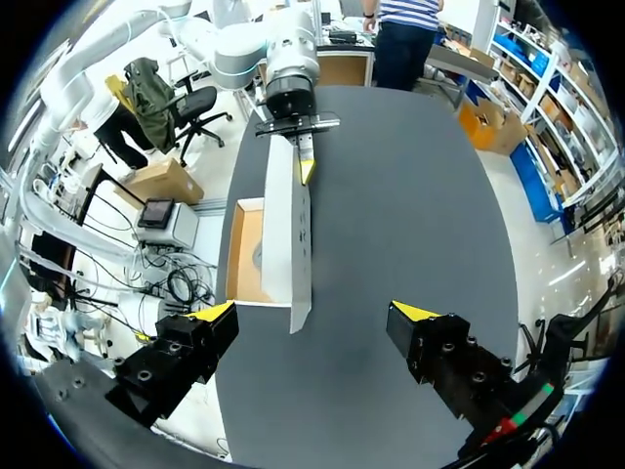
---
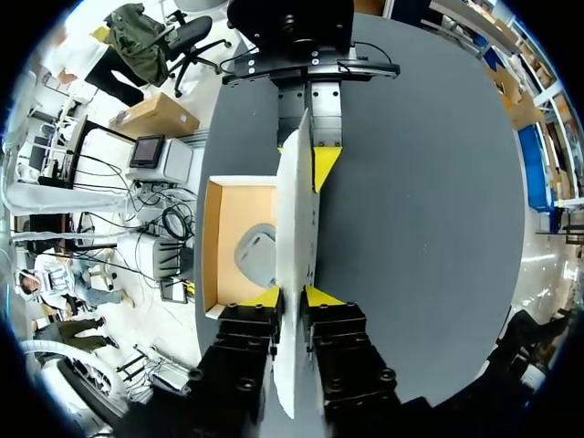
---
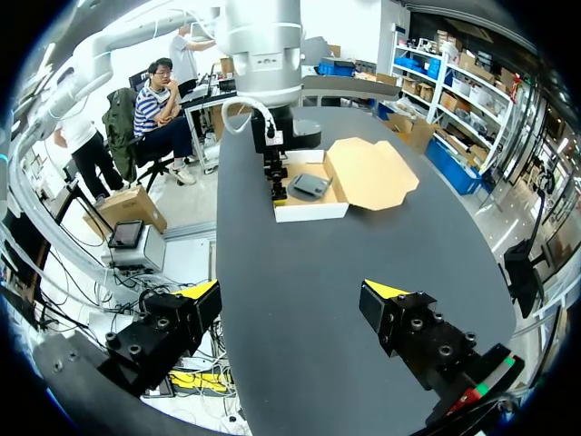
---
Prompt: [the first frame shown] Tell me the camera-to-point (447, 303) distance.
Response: 0.32 m.

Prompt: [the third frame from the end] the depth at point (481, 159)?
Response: 1.35 m.

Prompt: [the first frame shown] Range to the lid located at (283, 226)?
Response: 0.20 m.

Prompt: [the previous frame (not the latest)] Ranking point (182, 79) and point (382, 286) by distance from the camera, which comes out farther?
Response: Point (182, 79).

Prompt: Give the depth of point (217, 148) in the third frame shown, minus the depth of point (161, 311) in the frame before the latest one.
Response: 0.50 m.

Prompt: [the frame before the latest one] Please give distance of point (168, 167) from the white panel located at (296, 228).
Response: 1.03 m.

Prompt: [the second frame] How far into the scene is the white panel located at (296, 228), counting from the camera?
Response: 0.11 m.

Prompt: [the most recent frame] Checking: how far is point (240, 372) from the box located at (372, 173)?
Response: 0.45 m.

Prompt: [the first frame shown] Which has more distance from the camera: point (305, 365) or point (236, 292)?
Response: Point (236, 292).

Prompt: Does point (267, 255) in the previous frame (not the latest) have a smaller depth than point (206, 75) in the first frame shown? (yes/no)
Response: Yes.

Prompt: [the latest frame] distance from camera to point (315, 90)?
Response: 1.71 m.

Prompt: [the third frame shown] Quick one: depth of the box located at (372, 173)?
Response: 0.39 m.

